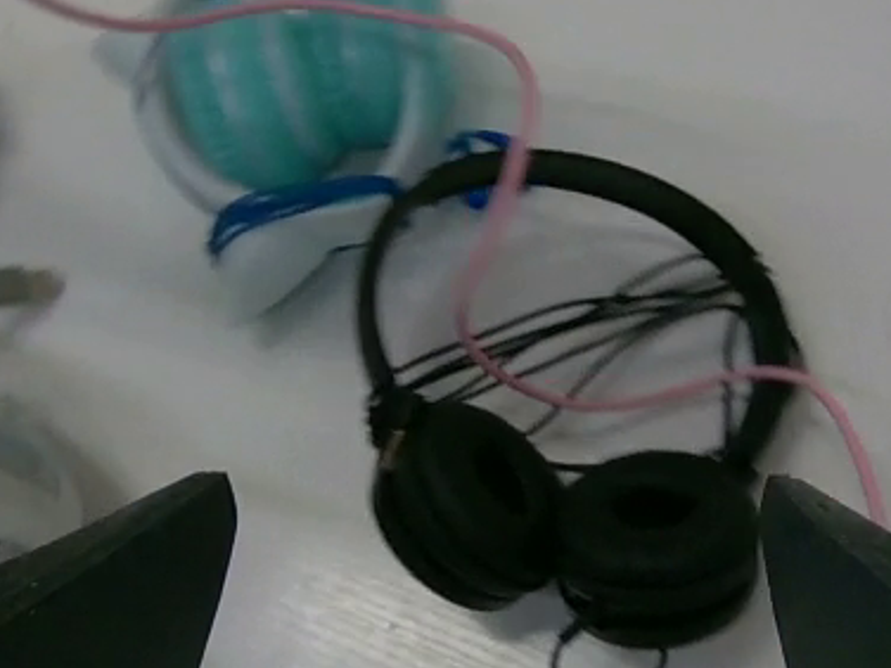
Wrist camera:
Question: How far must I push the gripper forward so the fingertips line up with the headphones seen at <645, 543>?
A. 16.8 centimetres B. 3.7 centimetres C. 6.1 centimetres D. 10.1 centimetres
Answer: C.

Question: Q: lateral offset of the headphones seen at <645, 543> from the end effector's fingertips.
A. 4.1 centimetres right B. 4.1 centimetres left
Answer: A.

